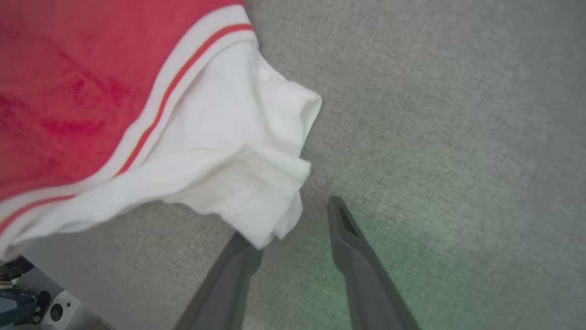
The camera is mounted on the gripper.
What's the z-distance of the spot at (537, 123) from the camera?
Estimated at 10.3 cm.
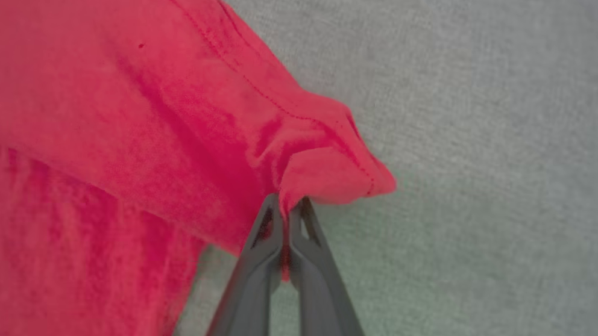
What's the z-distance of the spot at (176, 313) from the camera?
Estimated at 13.6 cm.
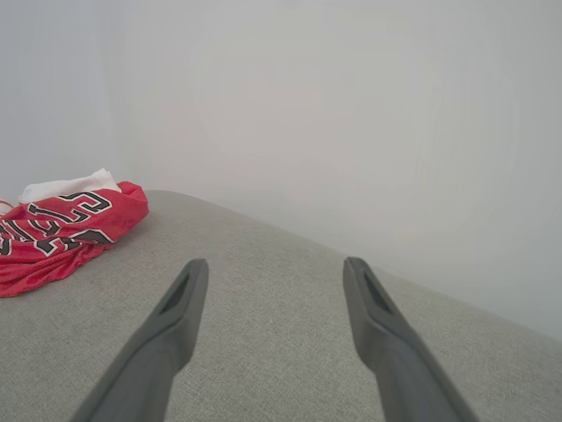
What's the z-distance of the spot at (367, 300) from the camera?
Estimated at 8.6 cm.
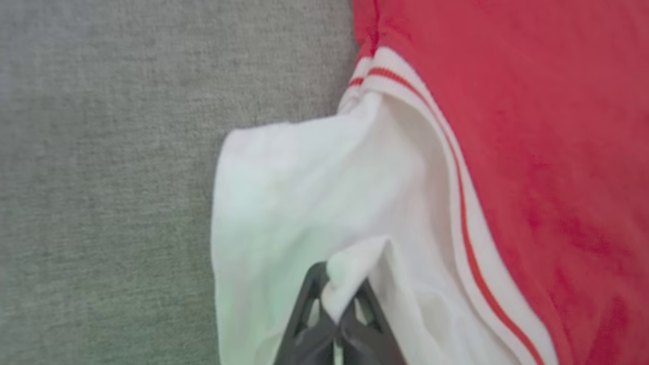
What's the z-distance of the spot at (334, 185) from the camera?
Estimated at 11.3 cm.
